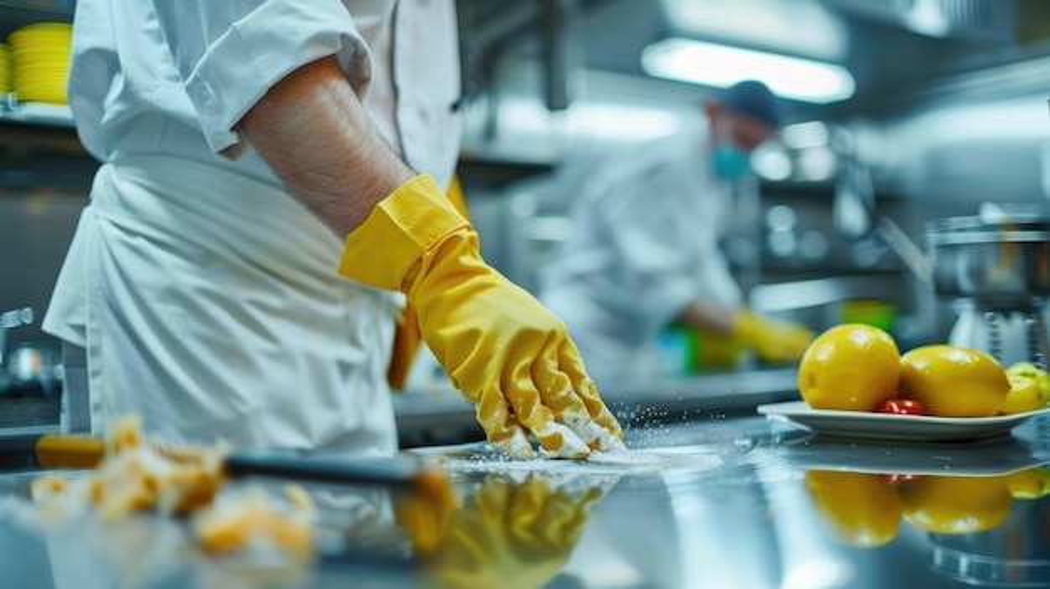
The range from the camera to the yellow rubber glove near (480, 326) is 44.3 in.
